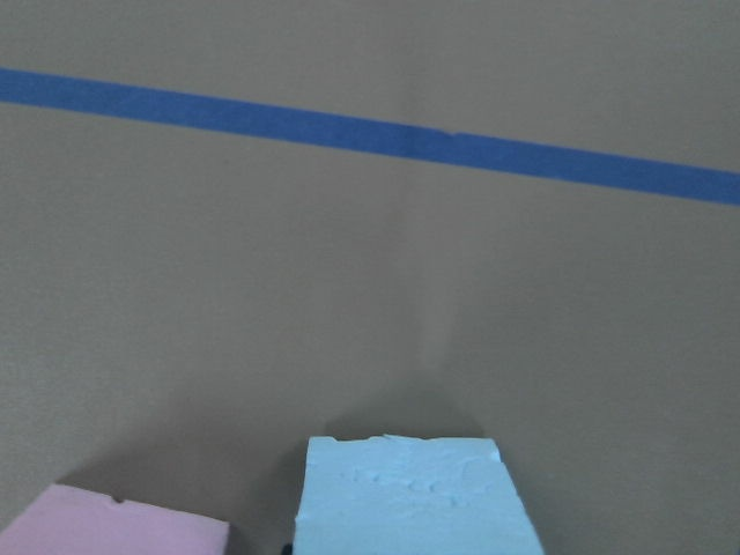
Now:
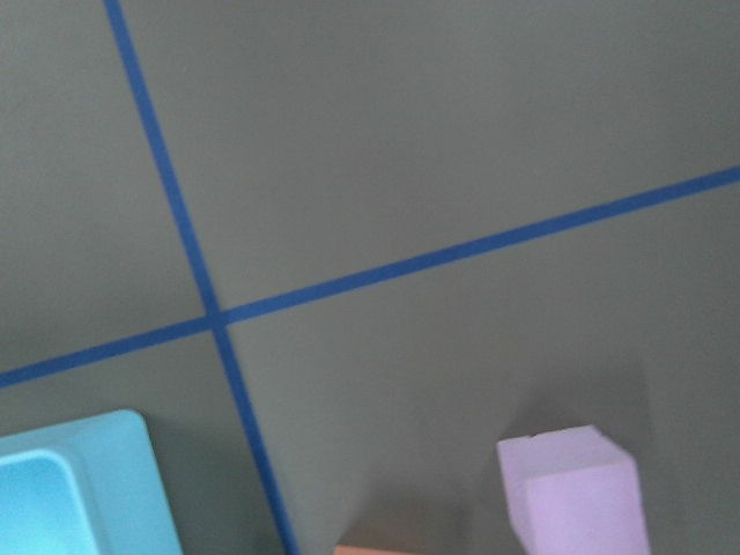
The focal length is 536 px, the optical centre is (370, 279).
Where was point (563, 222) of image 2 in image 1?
[340, 134]
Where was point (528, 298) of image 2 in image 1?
[217, 252]
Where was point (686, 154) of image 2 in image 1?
[630, 106]
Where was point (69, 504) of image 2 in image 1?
out of view
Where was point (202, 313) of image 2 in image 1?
out of view
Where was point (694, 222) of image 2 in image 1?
[584, 244]
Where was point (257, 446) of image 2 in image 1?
out of view
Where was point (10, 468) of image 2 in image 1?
out of view
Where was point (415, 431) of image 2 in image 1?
out of view
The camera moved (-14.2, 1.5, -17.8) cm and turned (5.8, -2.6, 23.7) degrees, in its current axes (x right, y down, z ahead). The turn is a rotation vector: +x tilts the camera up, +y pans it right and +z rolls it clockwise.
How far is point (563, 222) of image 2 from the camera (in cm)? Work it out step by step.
Match in image 1: (340, 134)
Lens distortion: small
Corrected for the turn = (340, 134) rotated by (-5.8, 2.6, -23.7) degrees = (321, 208)
Parallax in x = 321 - 563 = -242 px
Pixels from centre = 321 - 370 = -49 px
Depth = (focal length * move right - pixels from centre * move ahead) / parallax = (536 * (-14.2) - (-49) * (-17.8)) / (-242) = (-7611.2 - 872.2) / (-242) = -8483.4 / (-242) = 35.1 cm
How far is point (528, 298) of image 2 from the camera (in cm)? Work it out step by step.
Match in image 1: (217, 252)
Lens distortion: small
Corrected for the turn = (217, 252) rotated by (-5.8, 2.6, -23.7) degrees = (255, 363)
Parallax in x = 255 - 528 = -273 px
Pixels from centre = 255 - 370 = -115 px
Depth = (focal length * move right - pixels from centre * move ahead) / parallax = (536 * (-14.2) - (-115) * (-17.8)) / (-273) = (-7611.2 - 2047) / (-273) = -9658.2 / (-273) = 35.4 cm
